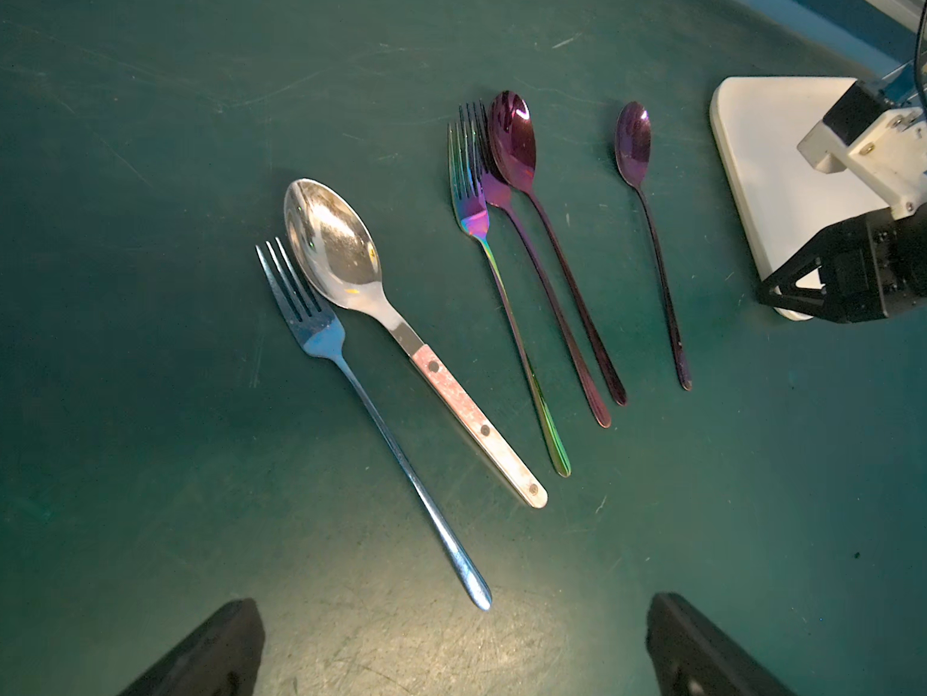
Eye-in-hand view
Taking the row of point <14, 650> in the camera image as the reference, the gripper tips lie above it.
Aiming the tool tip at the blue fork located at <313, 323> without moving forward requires 0.075m to the left and 0.011m up.
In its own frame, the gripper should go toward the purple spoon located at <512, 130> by 0.038m to the right and 0.099m up.
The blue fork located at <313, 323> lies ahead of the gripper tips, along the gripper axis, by 0.138m.
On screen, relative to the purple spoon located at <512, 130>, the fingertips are lower.
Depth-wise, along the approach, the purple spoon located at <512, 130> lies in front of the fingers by 0.243m.
